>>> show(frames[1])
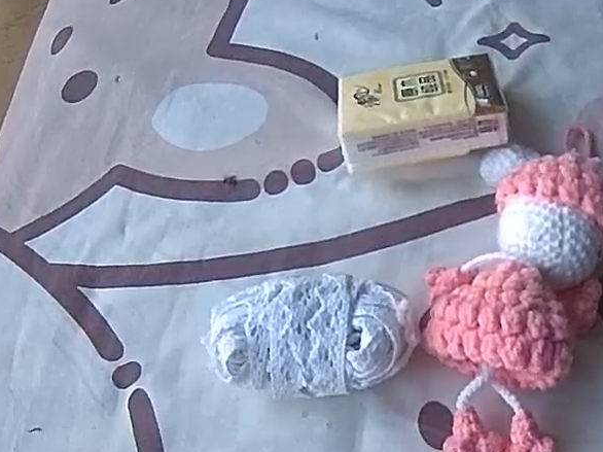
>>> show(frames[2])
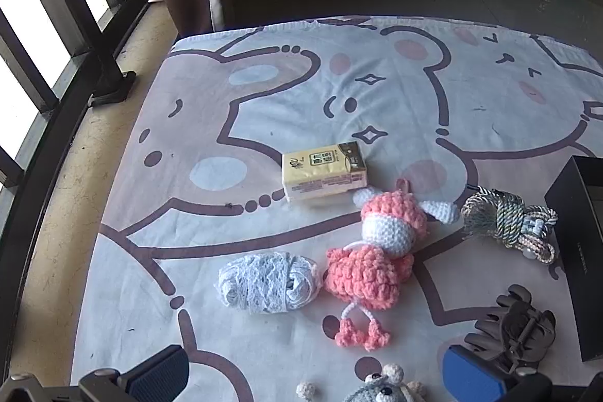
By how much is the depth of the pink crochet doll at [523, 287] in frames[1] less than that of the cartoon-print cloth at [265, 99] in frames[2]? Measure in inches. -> 5.9
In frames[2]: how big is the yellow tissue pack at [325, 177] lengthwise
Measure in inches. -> 2.9
